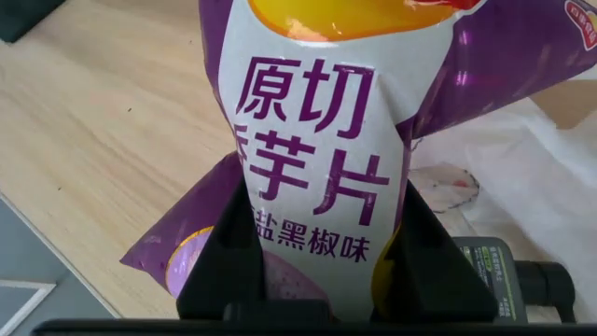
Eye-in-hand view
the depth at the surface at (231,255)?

Looks like 8 cm.

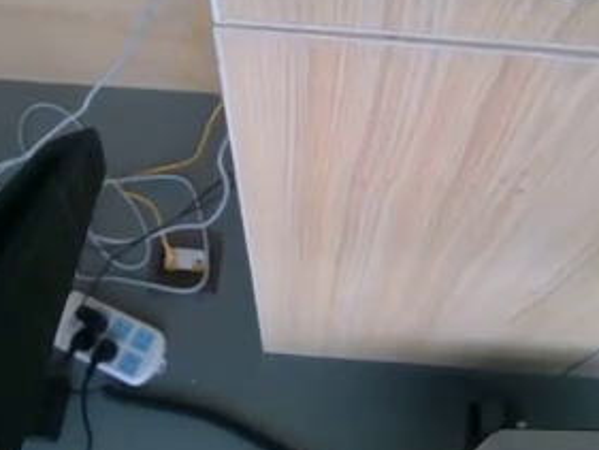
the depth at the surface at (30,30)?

Looks like 108 cm.

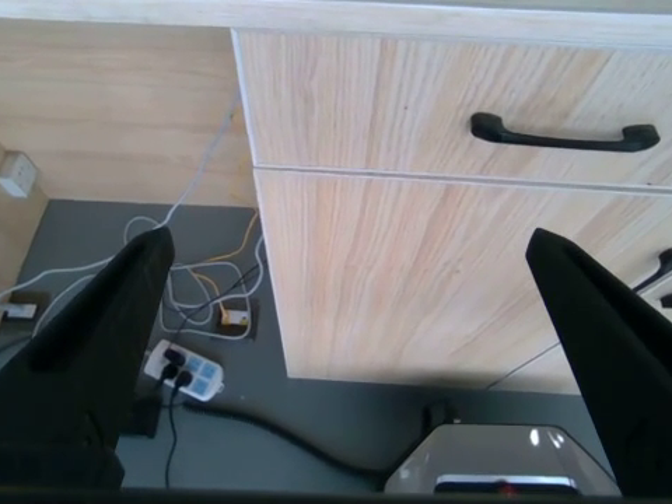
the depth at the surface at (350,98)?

Looks like 31 cm.

